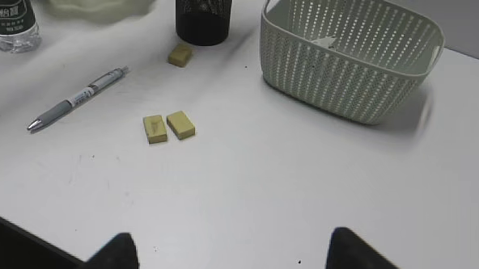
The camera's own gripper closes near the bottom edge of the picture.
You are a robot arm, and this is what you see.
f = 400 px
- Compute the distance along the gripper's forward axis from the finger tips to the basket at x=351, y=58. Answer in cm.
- Approximately 34.1 centimeters.
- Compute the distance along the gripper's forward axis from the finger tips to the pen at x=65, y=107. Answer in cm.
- Approximately 35.4 centimeters.
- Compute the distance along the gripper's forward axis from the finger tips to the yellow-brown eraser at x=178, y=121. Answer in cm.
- Approximately 34.6 centimeters.
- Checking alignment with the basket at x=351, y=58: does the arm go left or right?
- Right.
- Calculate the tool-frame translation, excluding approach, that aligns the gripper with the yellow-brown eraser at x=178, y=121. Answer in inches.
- Left by 2.3 inches / down by 2.2 inches.
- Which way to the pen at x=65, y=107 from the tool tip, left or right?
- Left.
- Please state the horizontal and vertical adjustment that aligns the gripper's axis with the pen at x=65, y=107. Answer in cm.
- Left by 18.7 centimeters / down by 4.1 centimeters.
